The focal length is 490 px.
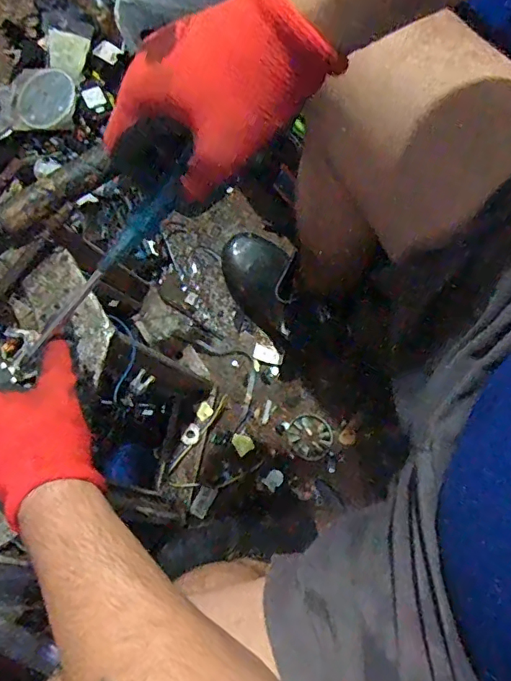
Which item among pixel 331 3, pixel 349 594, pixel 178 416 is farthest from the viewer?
pixel 178 416

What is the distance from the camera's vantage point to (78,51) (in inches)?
34.66

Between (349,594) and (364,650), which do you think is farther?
(349,594)

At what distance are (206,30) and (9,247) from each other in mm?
323

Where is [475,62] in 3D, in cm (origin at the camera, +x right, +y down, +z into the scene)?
(15.5, -19.6, 35.1)

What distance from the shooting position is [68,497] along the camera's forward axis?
304mm

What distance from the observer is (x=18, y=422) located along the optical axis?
0.33m

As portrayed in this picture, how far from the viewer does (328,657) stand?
0.29 metres

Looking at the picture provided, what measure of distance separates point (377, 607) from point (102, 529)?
0.18 metres

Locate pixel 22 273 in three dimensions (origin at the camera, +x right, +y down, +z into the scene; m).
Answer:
(-0.222, -0.064, 0.471)

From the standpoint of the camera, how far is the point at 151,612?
0.811 ft

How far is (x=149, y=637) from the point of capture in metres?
0.24

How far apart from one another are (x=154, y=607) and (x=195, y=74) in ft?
0.88

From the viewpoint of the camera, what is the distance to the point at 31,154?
88.1 centimetres

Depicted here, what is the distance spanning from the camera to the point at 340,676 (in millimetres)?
283

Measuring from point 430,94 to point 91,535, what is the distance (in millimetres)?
372

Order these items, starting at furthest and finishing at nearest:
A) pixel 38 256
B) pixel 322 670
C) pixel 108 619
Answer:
1. pixel 38 256
2. pixel 322 670
3. pixel 108 619

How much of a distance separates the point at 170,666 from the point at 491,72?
416 mm

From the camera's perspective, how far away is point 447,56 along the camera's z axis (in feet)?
1.14

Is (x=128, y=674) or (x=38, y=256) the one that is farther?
(x=38, y=256)

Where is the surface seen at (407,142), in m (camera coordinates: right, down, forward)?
(0.117, -0.153, 0.383)

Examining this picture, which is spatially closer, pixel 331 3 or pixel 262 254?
pixel 331 3

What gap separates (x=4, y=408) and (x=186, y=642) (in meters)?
0.20
